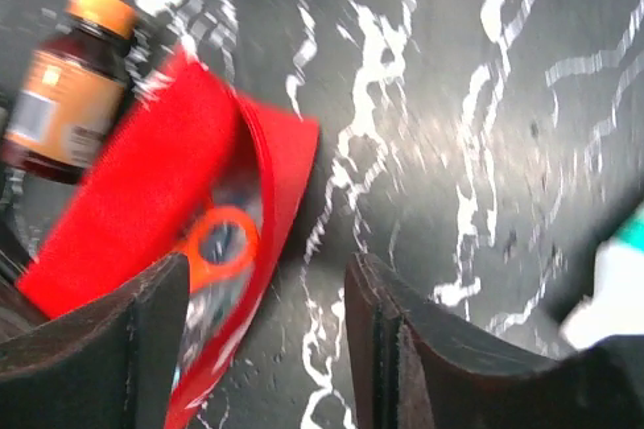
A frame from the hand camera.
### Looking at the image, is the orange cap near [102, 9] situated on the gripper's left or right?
left

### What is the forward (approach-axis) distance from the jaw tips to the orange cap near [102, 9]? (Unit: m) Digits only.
0.160

